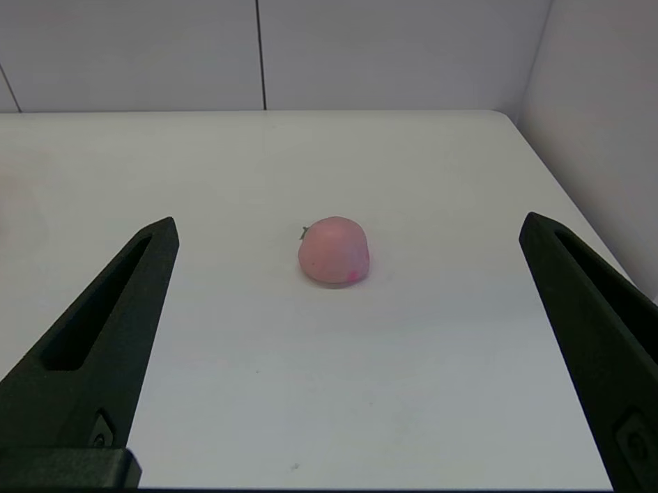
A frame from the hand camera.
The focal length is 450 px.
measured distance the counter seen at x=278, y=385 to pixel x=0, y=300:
27.1 centimetres
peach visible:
YES
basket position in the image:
Not in frame
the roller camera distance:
Roller not visible
